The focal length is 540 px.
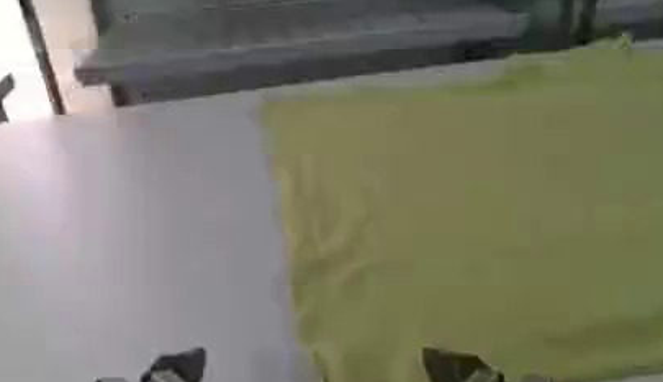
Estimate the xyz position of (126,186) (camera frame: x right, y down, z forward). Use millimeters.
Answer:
(-168, -4, 431)

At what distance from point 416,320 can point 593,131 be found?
28.4 cm

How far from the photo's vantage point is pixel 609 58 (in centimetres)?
63.9

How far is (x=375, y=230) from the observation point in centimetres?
35.5

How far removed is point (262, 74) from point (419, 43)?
459 mm

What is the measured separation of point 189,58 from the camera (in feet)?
3.43

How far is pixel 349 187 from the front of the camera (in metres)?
0.41

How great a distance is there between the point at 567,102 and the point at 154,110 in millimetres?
419

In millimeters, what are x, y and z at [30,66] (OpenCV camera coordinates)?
(-901, -373, 1558)

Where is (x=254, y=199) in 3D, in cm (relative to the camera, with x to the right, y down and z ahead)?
(-5.8, 0.6, 40.1)

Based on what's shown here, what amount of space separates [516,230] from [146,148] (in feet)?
1.09

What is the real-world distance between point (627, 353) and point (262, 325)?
0.17 m

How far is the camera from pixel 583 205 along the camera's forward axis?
371mm

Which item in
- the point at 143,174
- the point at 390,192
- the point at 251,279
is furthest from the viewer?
the point at 143,174

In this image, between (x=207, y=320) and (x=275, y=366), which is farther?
(x=207, y=320)

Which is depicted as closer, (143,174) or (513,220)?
(513,220)

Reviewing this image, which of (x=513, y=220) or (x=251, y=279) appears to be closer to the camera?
(x=251, y=279)

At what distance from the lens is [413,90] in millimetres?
585

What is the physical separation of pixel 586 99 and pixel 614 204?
0.647 feet

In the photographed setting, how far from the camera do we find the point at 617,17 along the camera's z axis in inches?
45.74

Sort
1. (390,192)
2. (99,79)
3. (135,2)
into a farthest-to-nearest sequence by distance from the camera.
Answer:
(135,2) → (99,79) → (390,192)

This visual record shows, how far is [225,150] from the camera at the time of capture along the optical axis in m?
0.48

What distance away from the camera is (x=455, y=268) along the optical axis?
31.7cm
